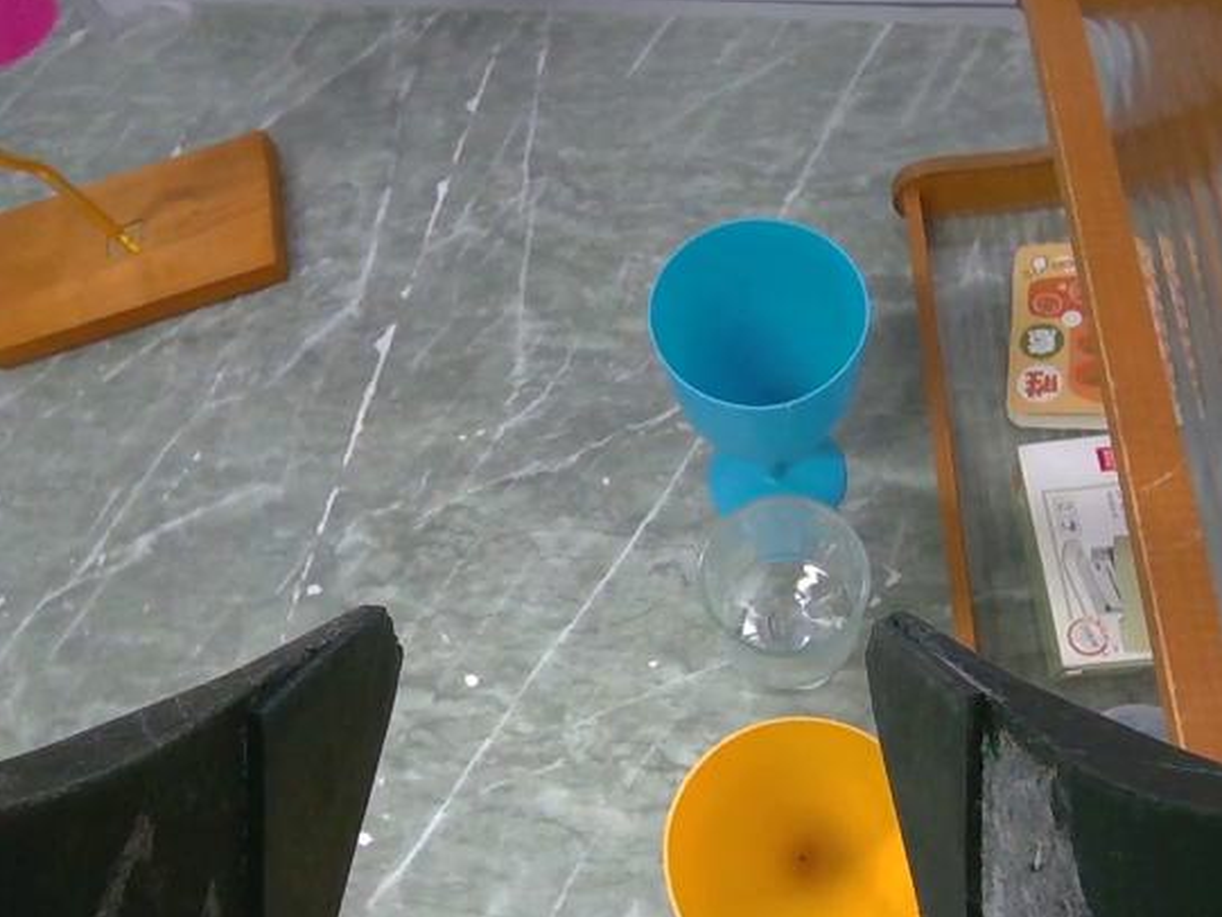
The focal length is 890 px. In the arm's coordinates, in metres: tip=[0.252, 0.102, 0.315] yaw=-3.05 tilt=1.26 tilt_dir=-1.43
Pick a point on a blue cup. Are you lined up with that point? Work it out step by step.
Blue cup: pixel (762, 301)
Spot straight below the gripper: (729, 737)
Offset right in the image ≈ 0.014 m
Offset up in the image ≈ 0.188 m
Image right, in the arm's axes = (cos(yaw), sin(yaw)) = (cos(-3.05), sin(-3.05)) = (-0.996, -0.091)
Image up, in the arm's axes = (-sin(yaw), cos(yaw)) = (0.091, -0.996)
Move = offset right × image right + offset up × image up = 0.014 × (-0.996, -0.091) + 0.188 × (0.091, -0.996) = (0.003, -0.189) m
Goal = tip + move = (0.252, 0.102) + (0.003, -0.189) = (0.255, -0.087) m
Length of the move = √(0.003² + (-0.189)²) = 0.189 m
Lined up (within 0.02 m)? 0.189 ≥ 0.02, so no
